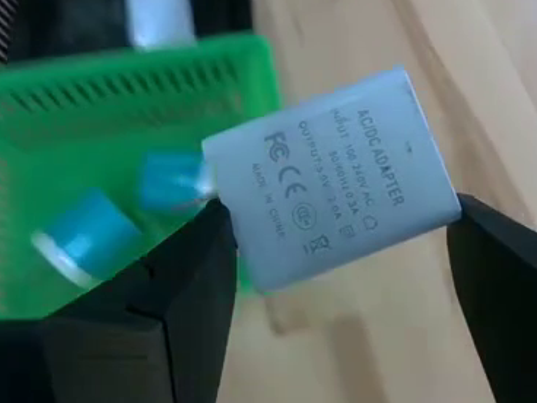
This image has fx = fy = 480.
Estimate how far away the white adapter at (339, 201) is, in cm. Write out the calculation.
Actual size ≈ 3.3 cm
Opposite edges: (302, 104), (360, 255)
Apparent size = sqrt((360 - 302)^2 + (255 - 104)^2) = 162 px
Depth = focal length * actual size / apparent size = 480 * 3.3 / 162 = 9.8 cm
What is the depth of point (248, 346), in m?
0.218
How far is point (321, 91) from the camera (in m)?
0.276
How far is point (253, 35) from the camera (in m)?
0.219
